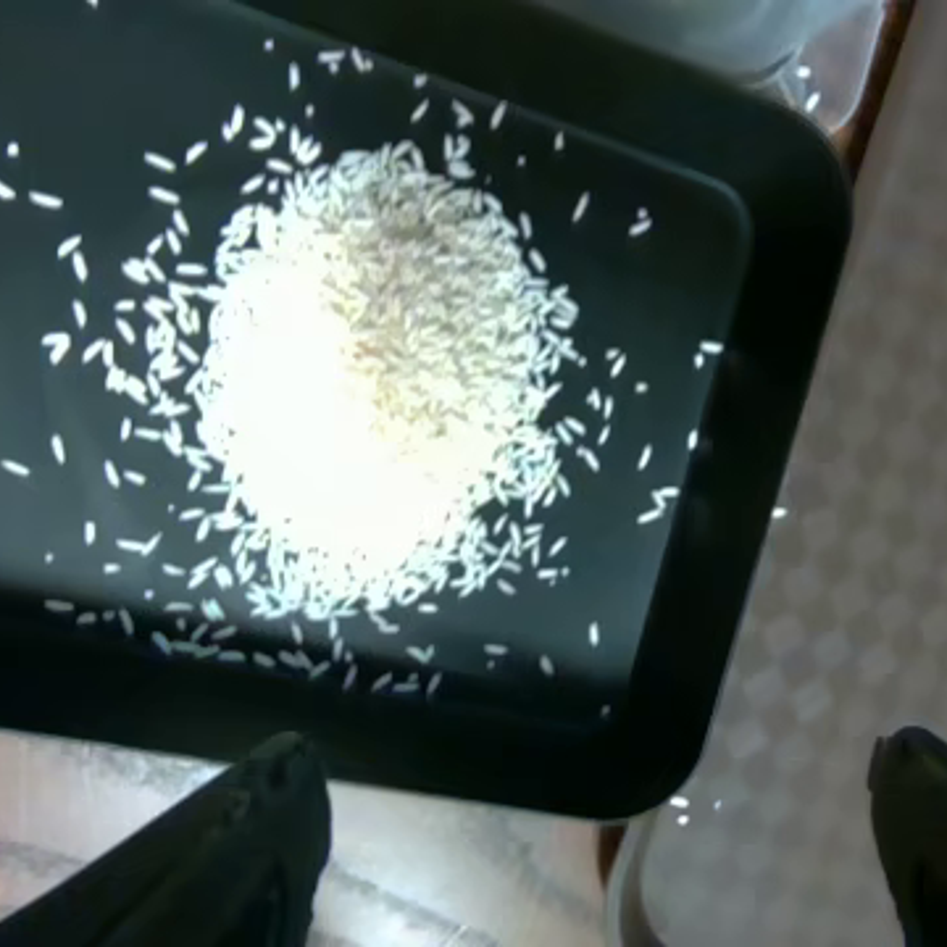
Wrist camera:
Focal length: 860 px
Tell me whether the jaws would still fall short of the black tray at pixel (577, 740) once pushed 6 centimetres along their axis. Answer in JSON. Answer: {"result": true}
